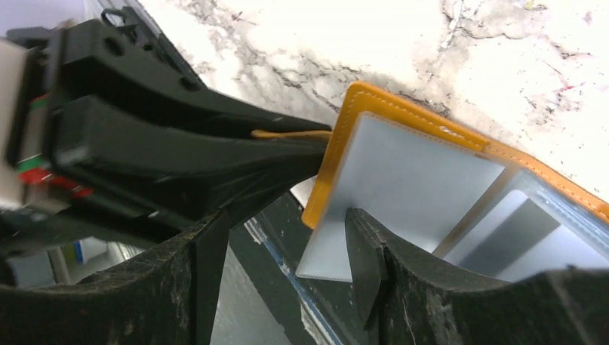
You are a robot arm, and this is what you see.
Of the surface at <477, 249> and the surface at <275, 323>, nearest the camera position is the surface at <477, 249>.
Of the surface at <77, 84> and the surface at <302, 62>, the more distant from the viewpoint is the surface at <302, 62>.
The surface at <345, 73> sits 18 centimeters from the camera.
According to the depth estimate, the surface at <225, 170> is 14 centimeters from the camera.
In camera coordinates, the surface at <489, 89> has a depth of 13 centimeters.
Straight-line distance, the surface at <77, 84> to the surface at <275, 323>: 26 centimeters.
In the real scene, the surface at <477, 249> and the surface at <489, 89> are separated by 7 centimeters, point to point.
